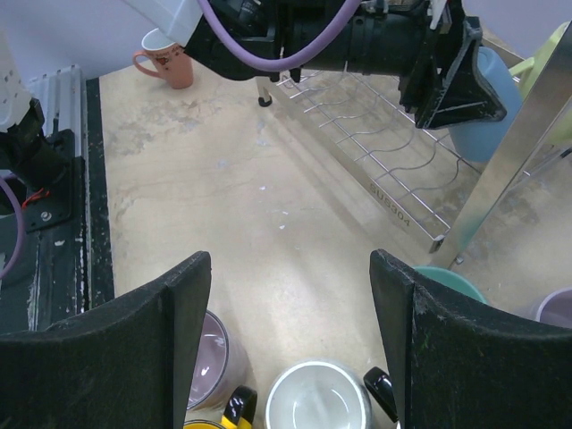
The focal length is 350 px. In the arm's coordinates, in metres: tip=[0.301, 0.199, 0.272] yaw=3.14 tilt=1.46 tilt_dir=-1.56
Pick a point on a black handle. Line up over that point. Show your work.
Black handle: at (378, 382)
Going straight down, the gripper lands at: (324, 366)
Error right in the image ≈ 0.045 m
Error up in the image ≈ -0.029 m
Image right, in the arm's axes = (cos(yaw), sin(yaw)) = (cos(3.14), sin(3.14)) = (-1.000, 0.002)
Image up, in the arm's axes = (-sin(yaw), cos(yaw)) = (-0.002, -1.000)
Move = error right × image right + error up × image up = 0.045 × (-1.000, 0.002) + (-0.029) × (-0.002, -1.000) = (-0.045, 0.029) m
Goal = tip + move = (0.301, 0.199) + (-0.045, 0.029) = (0.256, 0.228) m
Length of the move = √((-0.045)² + 0.029²) = 0.054 m
Lined up before moving (within 0.02 m)? 0.054 ≥ 0.02, so no
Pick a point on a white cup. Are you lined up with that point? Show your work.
White cup: at (318, 395)
Going straight down, the gripper lands at: (324, 366)
Error right in the image ≈ -0.007 m
Error up in the image ≈ -0.029 m
Image right, in the arm's axes = (cos(yaw), sin(yaw)) = (cos(3.14), sin(3.14)) = (-1.000, 0.002)
Image up, in the arm's axes = (-sin(yaw), cos(yaw)) = (-0.002, -1.000)
Move = error right × image right + error up × image up = -0.007 × (-1.000, 0.002) + (-0.029) × (-0.002, -1.000) = (0.007, 0.029) m
Goal = tip + move = (0.301, 0.199) + (0.007, 0.029) = (0.308, 0.228) m
Length of the move = √(0.007² + 0.029²) = 0.030 m
Lined up (within 0.02 m)? 0.030 ≥ 0.02, so no
